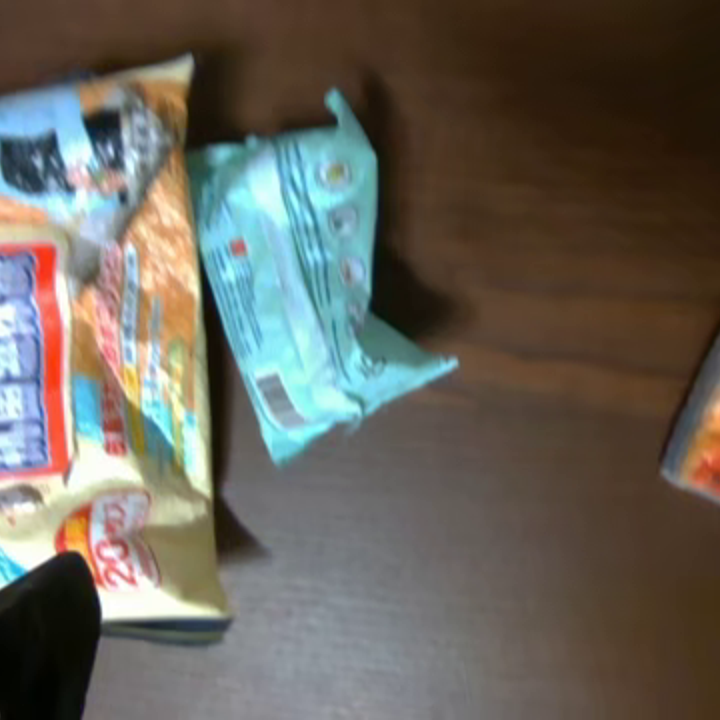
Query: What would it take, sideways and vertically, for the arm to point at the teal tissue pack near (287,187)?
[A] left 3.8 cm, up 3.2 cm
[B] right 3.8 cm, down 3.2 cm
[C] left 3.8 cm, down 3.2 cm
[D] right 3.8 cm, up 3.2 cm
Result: [A] left 3.8 cm, up 3.2 cm
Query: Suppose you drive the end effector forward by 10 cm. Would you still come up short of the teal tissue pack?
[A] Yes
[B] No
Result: [A] Yes
